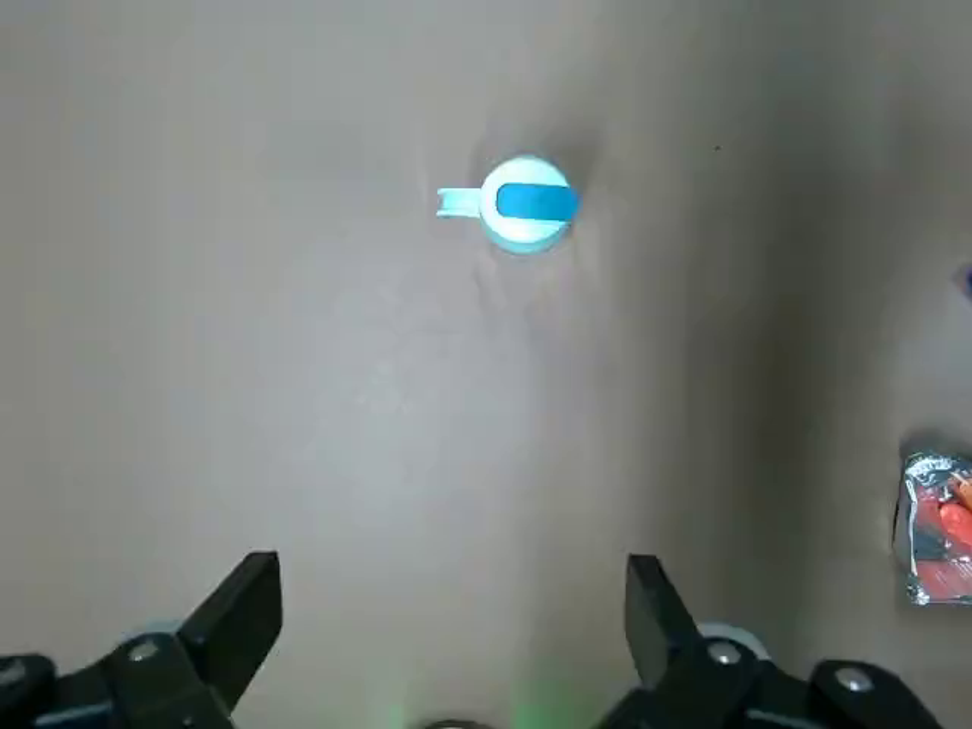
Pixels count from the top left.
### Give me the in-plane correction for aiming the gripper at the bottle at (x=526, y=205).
Slide 2.9 cm right and 13.0 cm up.

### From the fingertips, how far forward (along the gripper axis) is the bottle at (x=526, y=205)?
About 24.9 cm along the axis.

